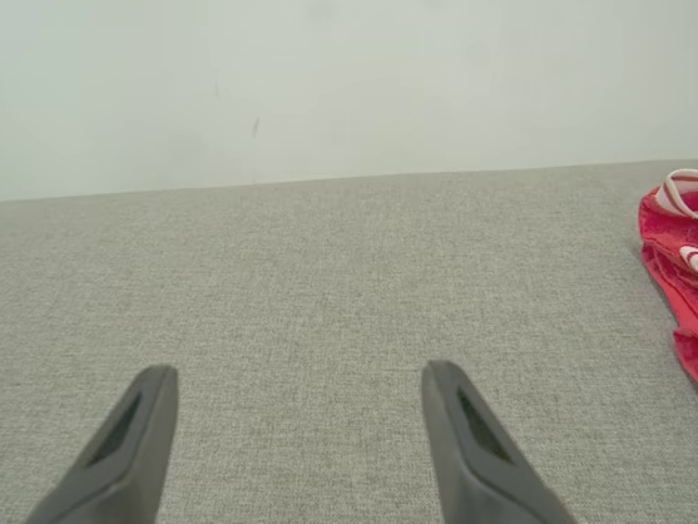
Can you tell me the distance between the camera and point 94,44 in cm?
61.4

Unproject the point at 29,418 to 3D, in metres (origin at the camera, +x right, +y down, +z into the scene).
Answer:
(-0.132, 0.063, 0.241)

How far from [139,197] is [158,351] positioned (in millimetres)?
231

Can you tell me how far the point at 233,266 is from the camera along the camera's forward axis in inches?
13.28

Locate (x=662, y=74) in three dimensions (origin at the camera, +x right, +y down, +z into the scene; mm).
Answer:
(276, -163, 585)

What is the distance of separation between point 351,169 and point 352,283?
0.351 meters

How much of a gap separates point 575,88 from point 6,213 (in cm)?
49.4

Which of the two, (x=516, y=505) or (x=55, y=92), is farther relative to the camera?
(x=55, y=92)

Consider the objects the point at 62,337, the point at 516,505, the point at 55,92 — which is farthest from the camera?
the point at 55,92

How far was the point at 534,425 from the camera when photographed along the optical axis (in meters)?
0.222

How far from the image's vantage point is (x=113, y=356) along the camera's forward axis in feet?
0.888

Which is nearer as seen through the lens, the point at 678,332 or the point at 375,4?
the point at 678,332

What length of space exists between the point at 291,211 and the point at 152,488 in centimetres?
33.2

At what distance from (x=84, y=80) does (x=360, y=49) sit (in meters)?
0.272

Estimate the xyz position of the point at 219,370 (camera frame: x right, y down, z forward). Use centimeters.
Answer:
(-5.5, 4.6, 25.8)

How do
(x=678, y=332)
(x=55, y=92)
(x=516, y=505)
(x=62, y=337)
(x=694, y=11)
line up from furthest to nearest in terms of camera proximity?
(x=55, y=92), (x=694, y=11), (x=62, y=337), (x=678, y=332), (x=516, y=505)

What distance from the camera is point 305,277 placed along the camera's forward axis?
32.1cm

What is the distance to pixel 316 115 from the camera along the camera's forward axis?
24.68 inches

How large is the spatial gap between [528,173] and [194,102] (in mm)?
343

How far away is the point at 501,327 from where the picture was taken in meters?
0.272

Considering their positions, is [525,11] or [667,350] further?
[525,11]

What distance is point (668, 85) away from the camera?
58.8 cm

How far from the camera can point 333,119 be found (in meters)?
0.627
